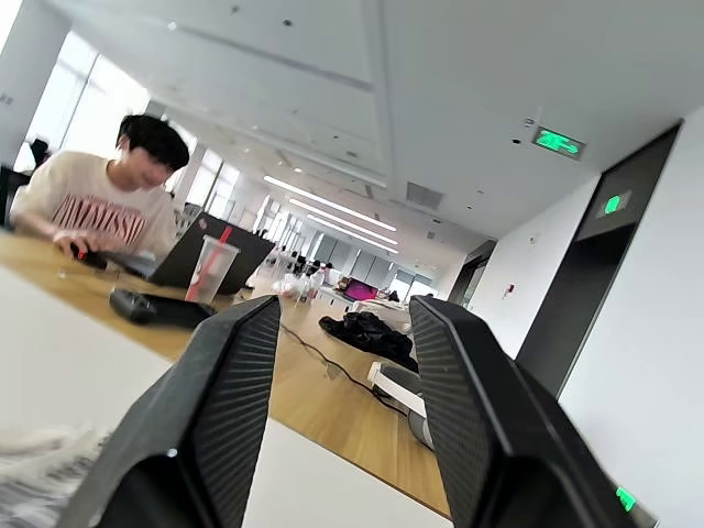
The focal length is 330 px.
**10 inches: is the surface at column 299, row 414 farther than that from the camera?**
yes

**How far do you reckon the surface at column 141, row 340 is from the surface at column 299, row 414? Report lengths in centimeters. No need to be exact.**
roughly 30 centimeters

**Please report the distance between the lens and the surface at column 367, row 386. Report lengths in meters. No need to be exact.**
roughly 0.90 meters

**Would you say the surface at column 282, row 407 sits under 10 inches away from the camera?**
no

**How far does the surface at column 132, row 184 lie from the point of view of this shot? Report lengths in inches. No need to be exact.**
roughly 42 inches

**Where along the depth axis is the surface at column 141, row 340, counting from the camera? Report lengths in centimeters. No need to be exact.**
roughly 57 centimeters

